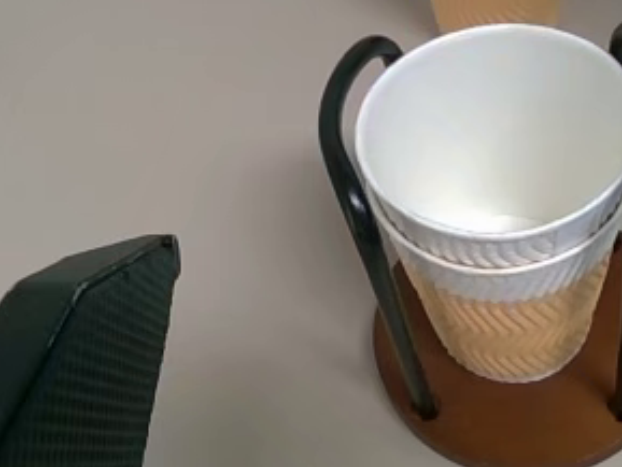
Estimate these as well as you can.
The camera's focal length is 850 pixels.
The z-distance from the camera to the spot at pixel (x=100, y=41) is 17 inches.
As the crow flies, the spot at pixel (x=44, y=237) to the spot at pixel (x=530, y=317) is 9 inches.
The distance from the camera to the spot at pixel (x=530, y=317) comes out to 9 inches.
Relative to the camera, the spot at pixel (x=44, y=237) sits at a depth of 15 inches.
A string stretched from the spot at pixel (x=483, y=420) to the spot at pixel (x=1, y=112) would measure 11 inches.
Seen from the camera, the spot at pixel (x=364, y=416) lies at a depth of 12 inches.
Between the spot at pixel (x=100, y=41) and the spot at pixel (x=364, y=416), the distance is 10 inches.
